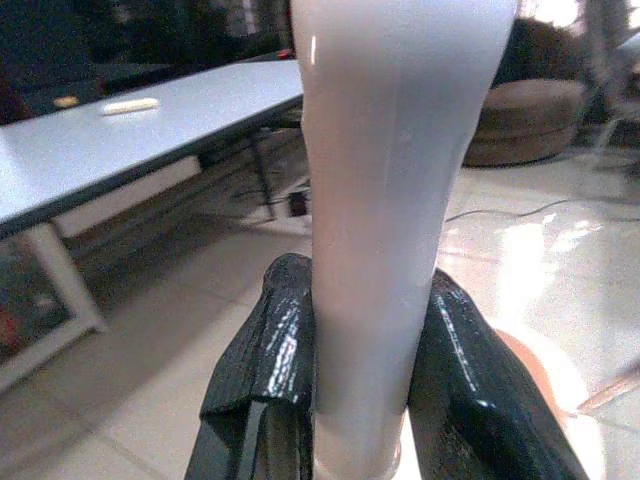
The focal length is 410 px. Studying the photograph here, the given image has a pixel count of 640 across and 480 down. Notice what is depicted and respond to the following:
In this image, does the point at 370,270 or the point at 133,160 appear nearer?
the point at 370,270

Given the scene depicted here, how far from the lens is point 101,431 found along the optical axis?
93.5 cm

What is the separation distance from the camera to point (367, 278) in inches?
2.51

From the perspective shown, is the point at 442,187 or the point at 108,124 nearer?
the point at 442,187

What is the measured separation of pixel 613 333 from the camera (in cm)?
100.3

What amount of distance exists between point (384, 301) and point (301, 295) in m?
0.01

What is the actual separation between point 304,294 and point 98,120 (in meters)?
0.98

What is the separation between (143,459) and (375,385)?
99.3 centimetres

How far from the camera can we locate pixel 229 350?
0.07 m

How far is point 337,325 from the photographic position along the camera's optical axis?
0.230 feet

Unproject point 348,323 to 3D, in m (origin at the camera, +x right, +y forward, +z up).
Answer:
(0.004, 0.069, -0.014)

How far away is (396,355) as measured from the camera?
7.3 cm

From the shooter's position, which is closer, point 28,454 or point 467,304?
point 467,304

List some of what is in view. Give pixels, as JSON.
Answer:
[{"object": "pale broom handle", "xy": [390, 151]}]

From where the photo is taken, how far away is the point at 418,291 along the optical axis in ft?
0.22

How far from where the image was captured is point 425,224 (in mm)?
61

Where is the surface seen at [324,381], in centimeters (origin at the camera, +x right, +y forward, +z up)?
(0.0, 7.7, -2.7)

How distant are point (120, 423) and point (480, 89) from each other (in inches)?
43.63
